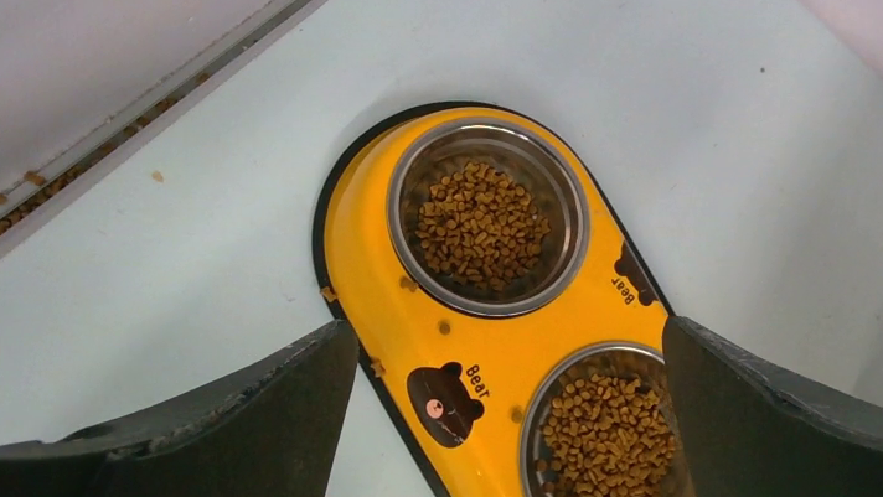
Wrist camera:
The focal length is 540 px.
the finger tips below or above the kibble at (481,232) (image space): Below.
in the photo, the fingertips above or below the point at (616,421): Above.
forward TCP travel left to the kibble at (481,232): 0.171 meters.
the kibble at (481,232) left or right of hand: Left.
